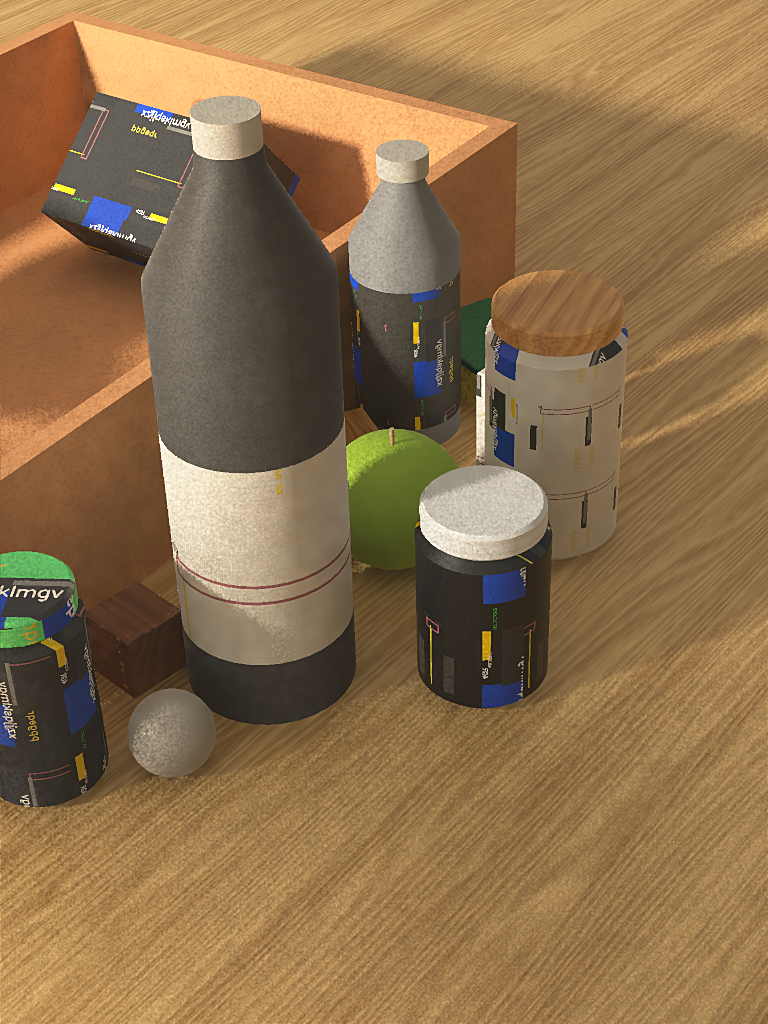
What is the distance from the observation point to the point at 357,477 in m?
0.958

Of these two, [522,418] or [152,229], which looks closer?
[522,418]

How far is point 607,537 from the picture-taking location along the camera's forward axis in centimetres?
100.4

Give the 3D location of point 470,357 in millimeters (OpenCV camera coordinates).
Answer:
(54, -97, 1120)

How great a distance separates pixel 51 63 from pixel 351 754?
0.703 metres

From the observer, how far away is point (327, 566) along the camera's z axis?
85.9 cm

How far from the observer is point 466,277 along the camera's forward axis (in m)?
1.198

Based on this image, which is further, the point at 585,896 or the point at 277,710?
the point at 277,710

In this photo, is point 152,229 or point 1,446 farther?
point 152,229

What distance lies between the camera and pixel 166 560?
1010mm

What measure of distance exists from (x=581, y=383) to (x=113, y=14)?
945 millimetres

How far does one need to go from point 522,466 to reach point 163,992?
34.7 centimetres

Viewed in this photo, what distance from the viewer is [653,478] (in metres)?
1.063

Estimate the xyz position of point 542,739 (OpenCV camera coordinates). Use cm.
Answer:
(7.9, 11.3, 88.5)

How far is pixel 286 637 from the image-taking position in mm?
868

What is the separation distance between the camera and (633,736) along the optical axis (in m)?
0.885

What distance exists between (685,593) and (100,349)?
44.4 centimetres
